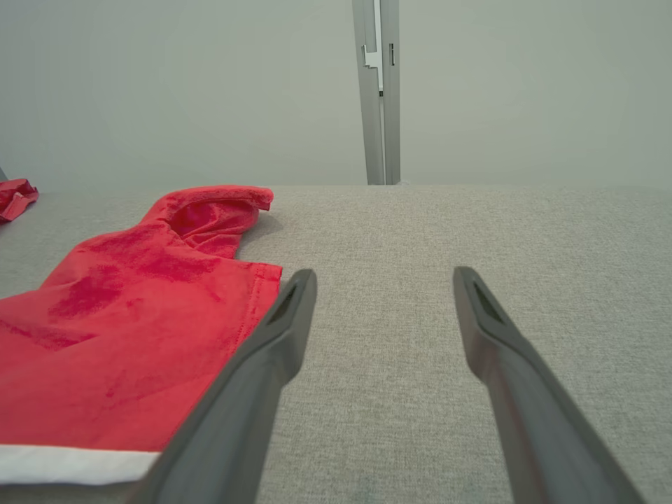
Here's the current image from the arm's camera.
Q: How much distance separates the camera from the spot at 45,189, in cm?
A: About 95.4 centimeters.
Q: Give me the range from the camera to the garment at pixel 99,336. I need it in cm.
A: Approximately 20.9 centimeters.
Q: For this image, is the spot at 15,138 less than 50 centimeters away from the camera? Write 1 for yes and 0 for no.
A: 0
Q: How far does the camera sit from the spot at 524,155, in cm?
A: Estimated at 65.2 centimeters.
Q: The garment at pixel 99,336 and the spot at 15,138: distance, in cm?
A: They're about 99.0 centimeters apart.
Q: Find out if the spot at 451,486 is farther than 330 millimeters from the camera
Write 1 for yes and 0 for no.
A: 0
